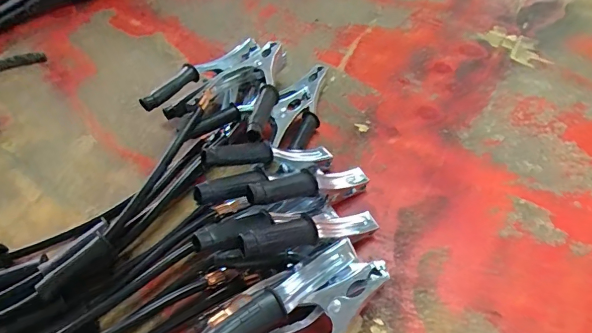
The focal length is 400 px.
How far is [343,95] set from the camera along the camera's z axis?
493 mm

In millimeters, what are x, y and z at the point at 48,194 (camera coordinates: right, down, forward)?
(-255, 29, 411)

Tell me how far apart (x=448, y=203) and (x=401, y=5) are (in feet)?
1.174

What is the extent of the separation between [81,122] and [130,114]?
0.059 m

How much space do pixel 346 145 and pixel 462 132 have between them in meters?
0.133

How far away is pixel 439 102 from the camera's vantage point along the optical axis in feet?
1.591

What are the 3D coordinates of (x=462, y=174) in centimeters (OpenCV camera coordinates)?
(17.6, 0.9, 42.0)

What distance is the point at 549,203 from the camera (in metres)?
0.397

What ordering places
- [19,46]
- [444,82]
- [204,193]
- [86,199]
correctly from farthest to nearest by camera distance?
[19,46]
[444,82]
[86,199]
[204,193]

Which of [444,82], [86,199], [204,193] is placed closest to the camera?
[204,193]

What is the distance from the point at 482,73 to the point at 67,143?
51.1cm

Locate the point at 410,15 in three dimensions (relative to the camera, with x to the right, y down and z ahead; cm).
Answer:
(17.1, -22.6, 59.5)

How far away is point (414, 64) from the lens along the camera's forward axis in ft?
1.706

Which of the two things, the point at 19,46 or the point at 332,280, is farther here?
the point at 19,46

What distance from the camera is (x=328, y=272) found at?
0.309 metres

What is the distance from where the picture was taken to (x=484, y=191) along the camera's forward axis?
40.6 cm

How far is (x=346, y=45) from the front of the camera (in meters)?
0.550

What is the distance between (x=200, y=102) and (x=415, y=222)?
0.791 feet

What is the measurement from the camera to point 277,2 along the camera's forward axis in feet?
2.029

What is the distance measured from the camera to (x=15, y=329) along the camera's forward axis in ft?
1.040

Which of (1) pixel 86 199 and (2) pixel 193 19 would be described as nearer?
(1) pixel 86 199

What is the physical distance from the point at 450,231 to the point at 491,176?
0.088m

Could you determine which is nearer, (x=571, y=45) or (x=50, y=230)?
(x=50, y=230)
